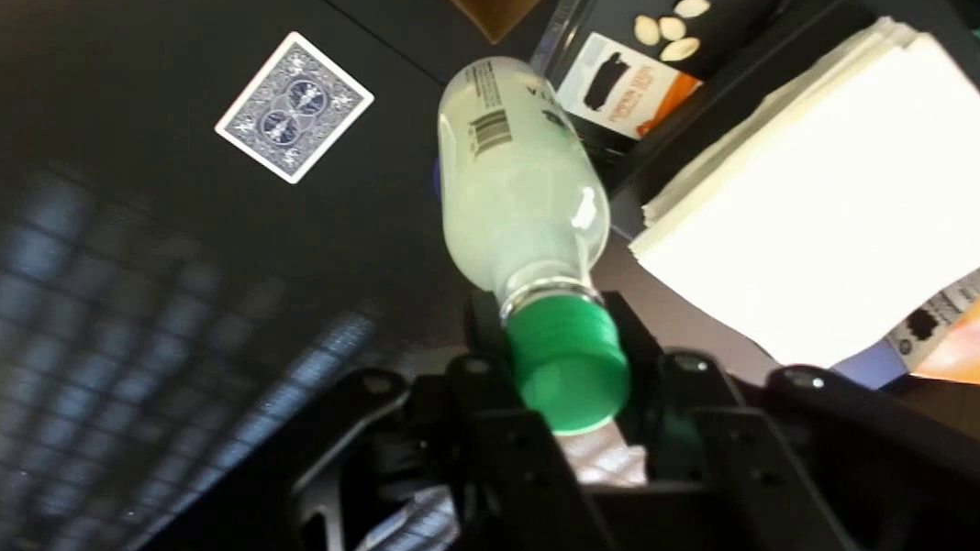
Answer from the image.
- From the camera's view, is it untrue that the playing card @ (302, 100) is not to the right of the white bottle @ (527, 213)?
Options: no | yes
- no
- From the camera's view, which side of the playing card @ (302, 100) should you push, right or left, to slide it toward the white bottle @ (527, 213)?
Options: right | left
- left
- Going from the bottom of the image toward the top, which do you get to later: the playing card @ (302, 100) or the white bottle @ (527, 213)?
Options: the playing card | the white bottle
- the playing card
